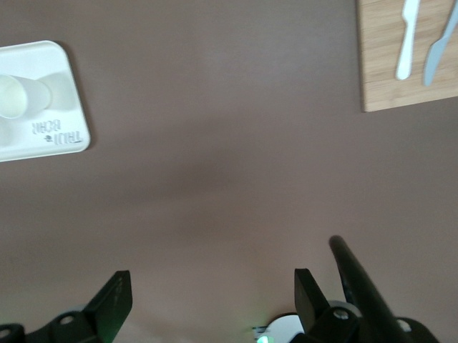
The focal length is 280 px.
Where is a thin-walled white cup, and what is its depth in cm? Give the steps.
Location: (24, 96)
Endpoints: (25, 78), (25, 114)
Apparent span = 114 − 78 = 36 px
Actual span ≈ 6.6 cm
Depth = focal length × actual span ÷ apparent span = 280 × 6.6 ÷ 36 = 51.3 cm
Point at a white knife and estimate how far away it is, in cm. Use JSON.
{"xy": [406, 53], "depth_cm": 49.2}
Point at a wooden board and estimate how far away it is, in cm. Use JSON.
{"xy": [382, 25], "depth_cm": 48.1}
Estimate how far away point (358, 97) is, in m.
0.53
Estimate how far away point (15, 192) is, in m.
0.64
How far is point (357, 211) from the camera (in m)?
0.60
